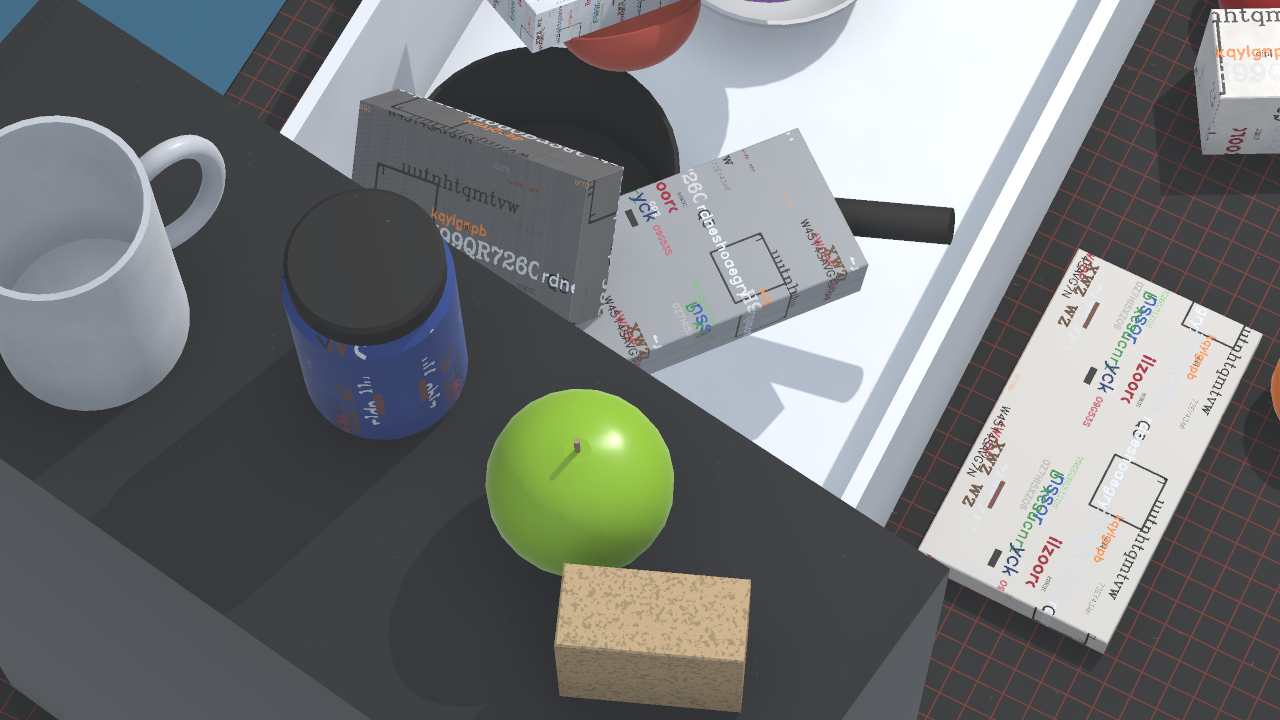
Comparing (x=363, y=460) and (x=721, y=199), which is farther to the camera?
(x=721, y=199)

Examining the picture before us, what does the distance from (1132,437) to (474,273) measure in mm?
653

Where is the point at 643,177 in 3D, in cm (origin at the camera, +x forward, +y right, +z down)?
(204.4, 0.2, -11.6)

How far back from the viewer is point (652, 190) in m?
1.89

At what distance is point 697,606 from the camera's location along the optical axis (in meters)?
1.29

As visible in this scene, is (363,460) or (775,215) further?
(775,215)

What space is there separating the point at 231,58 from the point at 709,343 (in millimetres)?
1207

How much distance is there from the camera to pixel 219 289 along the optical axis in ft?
4.66

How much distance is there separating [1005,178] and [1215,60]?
0.495 ft

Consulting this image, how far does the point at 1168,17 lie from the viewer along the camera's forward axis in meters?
2.10

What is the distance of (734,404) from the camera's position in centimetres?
198.4

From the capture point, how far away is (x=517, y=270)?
184.0 cm

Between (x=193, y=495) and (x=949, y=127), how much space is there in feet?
2.65

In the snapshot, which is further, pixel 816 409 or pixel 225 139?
pixel 816 409

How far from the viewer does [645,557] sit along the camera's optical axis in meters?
1.37

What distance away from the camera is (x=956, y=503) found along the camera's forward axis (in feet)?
6.36

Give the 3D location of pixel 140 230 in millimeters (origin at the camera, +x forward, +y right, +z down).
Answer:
(1307, -203, -53)
